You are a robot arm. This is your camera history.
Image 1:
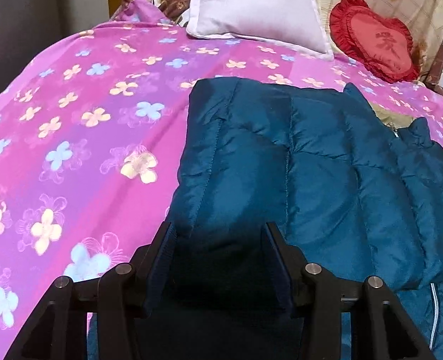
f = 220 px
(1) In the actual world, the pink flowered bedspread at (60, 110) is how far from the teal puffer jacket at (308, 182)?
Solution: 32.2cm
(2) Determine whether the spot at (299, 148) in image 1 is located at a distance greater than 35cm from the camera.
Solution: No
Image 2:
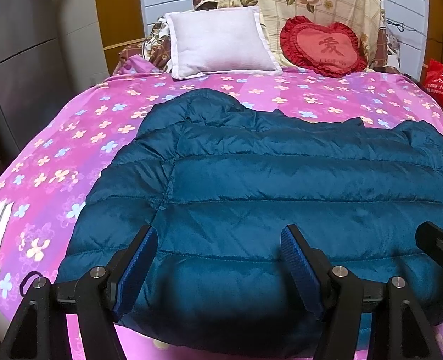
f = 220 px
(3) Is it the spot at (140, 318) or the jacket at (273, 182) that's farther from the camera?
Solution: The jacket at (273, 182)
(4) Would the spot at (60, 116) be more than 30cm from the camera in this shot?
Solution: Yes
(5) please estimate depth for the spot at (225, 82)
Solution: 64.3cm
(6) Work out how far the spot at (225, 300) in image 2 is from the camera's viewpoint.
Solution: 12.7cm
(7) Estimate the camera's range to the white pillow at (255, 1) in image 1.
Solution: 42.2cm
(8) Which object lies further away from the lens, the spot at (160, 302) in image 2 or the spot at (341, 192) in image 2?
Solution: The spot at (341, 192) in image 2
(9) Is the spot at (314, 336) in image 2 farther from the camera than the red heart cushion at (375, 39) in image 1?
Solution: No
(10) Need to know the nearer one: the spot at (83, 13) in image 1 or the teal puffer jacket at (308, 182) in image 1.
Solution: The teal puffer jacket at (308, 182) in image 1
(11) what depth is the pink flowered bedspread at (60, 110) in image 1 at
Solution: 23.9cm
